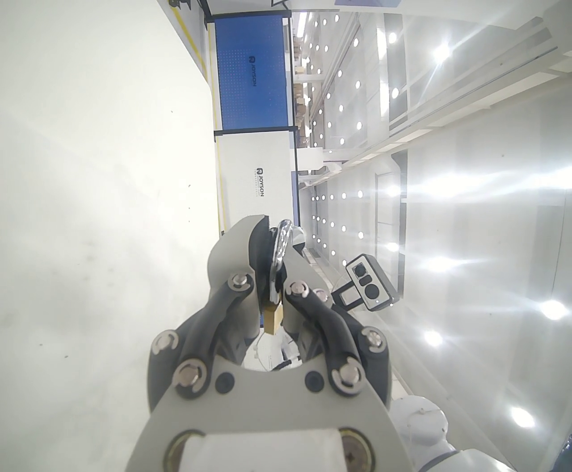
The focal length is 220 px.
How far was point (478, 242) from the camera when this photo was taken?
3.356 m

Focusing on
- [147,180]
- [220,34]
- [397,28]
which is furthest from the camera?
[397,28]

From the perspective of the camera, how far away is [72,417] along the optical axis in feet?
0.501

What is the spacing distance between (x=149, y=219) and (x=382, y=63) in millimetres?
6766

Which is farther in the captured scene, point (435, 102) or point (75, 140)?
point (435, 102)

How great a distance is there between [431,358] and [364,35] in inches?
318.38

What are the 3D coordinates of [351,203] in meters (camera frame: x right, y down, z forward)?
(2.510, -1.082, 7.263)

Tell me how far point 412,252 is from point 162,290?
18.327 feet

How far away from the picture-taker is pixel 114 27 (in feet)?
0.688

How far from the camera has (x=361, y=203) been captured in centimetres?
684.2

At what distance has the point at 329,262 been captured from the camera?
8.328 metres

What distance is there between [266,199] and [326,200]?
18.496 feet

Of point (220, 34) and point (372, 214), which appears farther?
point (372, 214)

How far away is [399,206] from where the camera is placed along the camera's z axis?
5.154m

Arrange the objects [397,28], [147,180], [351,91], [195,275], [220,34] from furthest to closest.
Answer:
[351,91]
[397,28]
[220,34]
[195,275]
[147,180]

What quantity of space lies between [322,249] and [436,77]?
6.117 metres

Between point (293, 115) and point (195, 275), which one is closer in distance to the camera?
point (195, 275)

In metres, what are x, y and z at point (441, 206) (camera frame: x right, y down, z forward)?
(3.148, -0.550, 4.002)

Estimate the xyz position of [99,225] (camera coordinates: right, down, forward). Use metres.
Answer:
(-0.173, -0.010, 0.200)

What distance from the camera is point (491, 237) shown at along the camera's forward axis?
315.5 cm

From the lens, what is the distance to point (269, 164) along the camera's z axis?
2992mm

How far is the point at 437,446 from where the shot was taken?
0.393 m

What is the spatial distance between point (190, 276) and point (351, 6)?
12.300 feet
